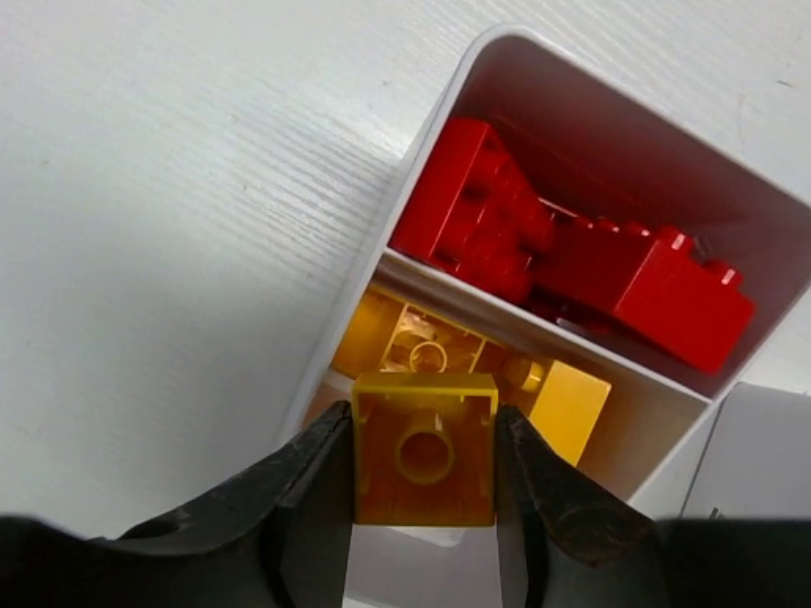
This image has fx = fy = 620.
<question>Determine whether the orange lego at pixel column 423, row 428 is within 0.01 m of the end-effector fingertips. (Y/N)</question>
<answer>N</answer>
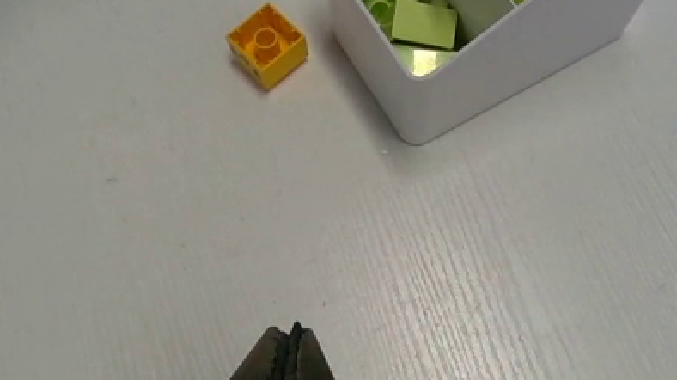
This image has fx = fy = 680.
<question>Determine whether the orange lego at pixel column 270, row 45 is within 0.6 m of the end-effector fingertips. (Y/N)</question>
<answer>Y</answer>
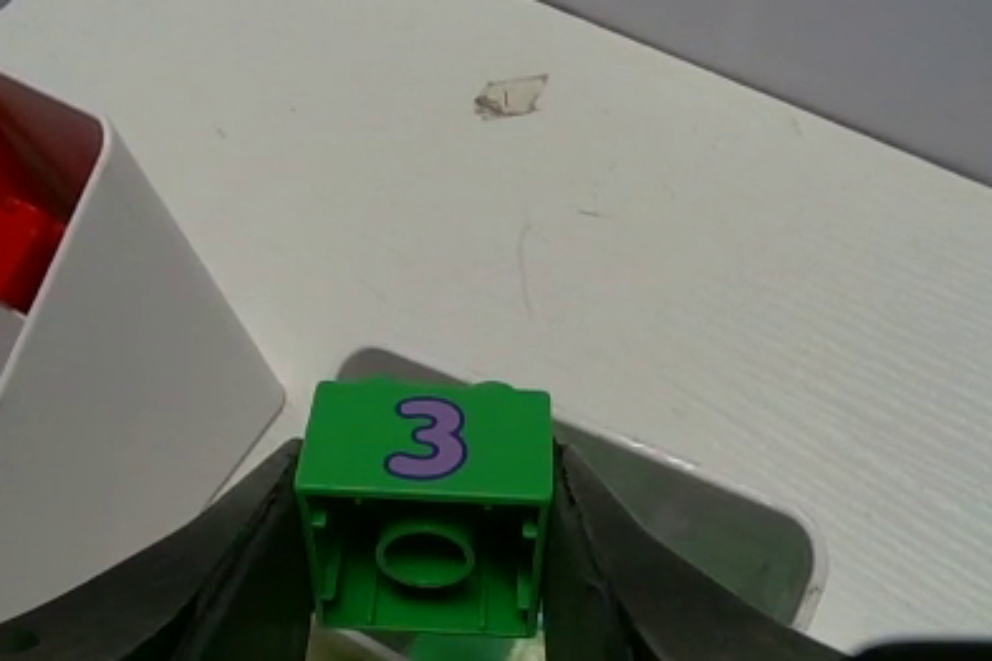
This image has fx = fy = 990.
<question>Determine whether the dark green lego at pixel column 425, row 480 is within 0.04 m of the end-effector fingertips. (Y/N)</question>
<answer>Y</answer>
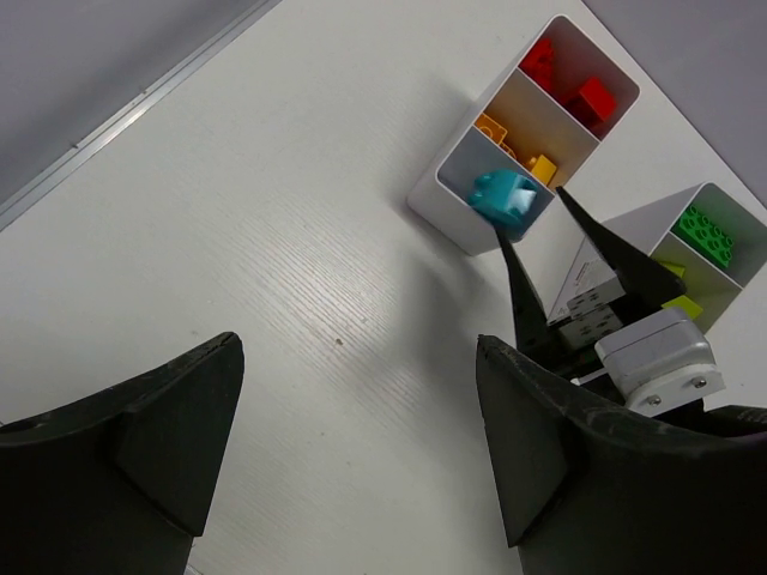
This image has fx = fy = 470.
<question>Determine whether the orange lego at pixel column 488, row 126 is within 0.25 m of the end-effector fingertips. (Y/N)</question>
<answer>N</answer>
